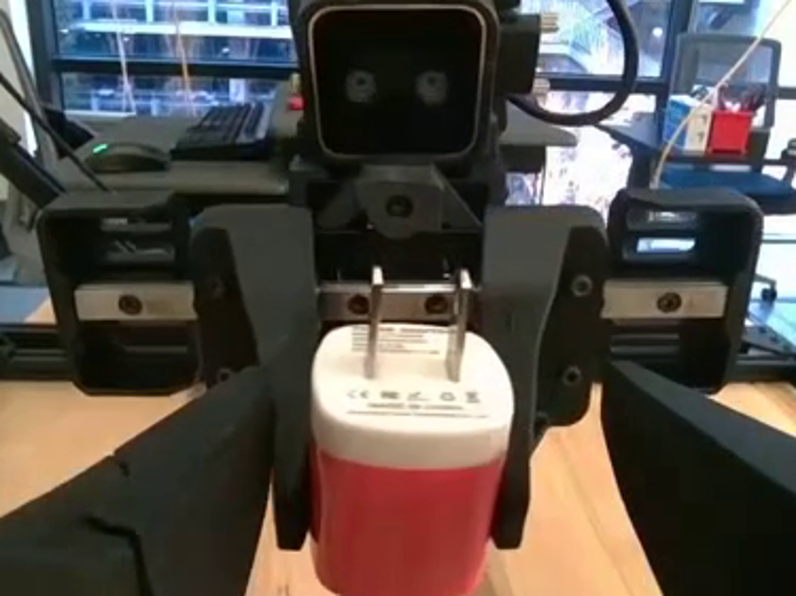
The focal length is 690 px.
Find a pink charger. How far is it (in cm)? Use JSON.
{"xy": [408, 423], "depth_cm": 9.1}
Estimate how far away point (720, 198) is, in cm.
17.4
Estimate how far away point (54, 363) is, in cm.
55.6
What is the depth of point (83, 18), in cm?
313.9
